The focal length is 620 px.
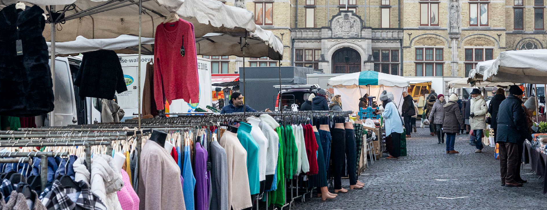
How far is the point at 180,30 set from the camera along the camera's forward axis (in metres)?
6.05

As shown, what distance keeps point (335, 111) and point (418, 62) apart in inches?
1137

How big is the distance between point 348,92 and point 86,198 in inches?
856

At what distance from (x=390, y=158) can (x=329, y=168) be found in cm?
613

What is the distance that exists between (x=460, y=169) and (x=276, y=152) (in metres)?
6.98

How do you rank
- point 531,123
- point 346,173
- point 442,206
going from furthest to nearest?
point 531,123 > point 346,173 > point 442,206

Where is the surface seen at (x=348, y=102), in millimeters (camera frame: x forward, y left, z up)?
(24091, -2915, 79)

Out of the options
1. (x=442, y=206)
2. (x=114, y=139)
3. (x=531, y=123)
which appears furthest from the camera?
(x=531, y=123)

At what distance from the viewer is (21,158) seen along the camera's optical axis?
2.86 meters

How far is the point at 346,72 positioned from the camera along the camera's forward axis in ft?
120

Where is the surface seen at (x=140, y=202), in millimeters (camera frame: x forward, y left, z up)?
(3956, 859, -631)

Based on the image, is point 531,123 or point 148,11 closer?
point 148,11

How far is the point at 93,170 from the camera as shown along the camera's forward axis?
2.93 m

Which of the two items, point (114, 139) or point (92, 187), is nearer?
point (92, 187)

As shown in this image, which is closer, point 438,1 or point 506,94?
point 506,94

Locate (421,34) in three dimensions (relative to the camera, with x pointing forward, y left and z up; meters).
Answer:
(37.15, -8.87, 4.25)

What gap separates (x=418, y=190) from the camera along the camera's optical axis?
9722 millimetres

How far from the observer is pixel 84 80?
24.1ft

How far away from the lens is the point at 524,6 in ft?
127

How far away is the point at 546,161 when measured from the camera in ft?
27.9

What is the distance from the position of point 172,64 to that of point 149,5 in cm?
69

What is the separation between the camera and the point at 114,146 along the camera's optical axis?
3843 millimetres

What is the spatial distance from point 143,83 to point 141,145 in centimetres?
745
